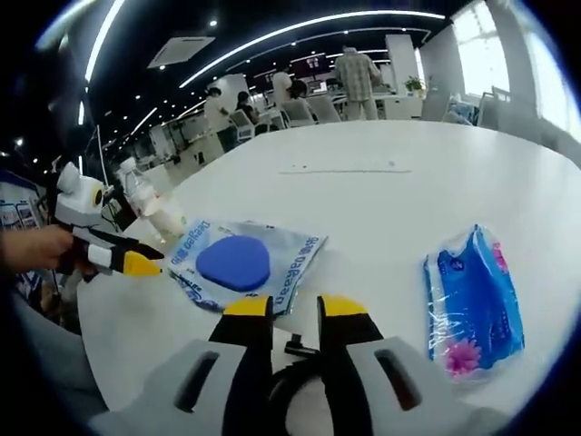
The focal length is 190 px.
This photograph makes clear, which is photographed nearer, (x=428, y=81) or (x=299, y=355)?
(x=299, y=355)

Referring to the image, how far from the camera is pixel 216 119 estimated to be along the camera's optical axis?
121.67 inches

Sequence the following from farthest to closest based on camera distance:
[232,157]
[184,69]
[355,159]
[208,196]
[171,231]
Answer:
1. [184,69]
2. [232,157]
3. [208,196]
4. [355,159]
5. [171,231]

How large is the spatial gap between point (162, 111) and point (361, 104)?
5.75m

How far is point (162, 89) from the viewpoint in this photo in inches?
139.38

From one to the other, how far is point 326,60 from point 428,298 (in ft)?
10.78

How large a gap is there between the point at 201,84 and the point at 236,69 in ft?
3.87

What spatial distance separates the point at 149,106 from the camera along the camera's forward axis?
3.88 meters

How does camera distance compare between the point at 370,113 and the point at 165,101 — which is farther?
the point at 165,101

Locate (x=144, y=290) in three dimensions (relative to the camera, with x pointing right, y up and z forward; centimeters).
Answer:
(-23.1, -11.7, 21.3)

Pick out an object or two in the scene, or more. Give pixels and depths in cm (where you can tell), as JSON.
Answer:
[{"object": "blue tissue pack", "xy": [473, 301]}, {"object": "table", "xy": [380, 182], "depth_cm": 30.5}, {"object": "black cable", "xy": [289, 368]}, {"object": "blue-and-white pouch", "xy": [238, 262], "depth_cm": 21.0}]

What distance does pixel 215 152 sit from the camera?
441.6cm

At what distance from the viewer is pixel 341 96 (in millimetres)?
2318

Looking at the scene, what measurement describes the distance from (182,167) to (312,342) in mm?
5823

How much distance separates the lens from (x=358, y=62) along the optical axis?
1801 mm

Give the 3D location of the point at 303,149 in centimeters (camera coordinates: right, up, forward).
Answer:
(2.9, 19.9, 56.6)

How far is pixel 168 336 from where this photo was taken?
147 millimetres

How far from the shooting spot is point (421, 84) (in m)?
2.13
